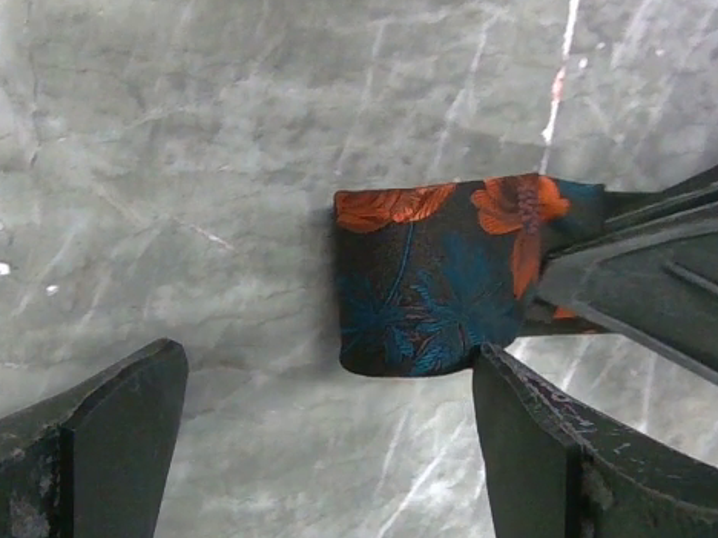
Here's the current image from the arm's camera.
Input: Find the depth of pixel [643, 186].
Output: roughly 0.24 metres
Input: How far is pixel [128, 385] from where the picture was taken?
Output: roughly 0.11 metres
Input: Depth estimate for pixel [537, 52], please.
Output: roughly 0.20 metres
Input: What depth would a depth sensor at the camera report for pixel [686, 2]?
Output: roughly 0.23 metres
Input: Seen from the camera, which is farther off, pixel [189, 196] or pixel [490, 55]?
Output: pixel [490, 55]
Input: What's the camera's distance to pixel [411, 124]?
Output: roughly 0.18 metres
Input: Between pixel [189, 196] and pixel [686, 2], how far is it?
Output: roughly 0.18 metres
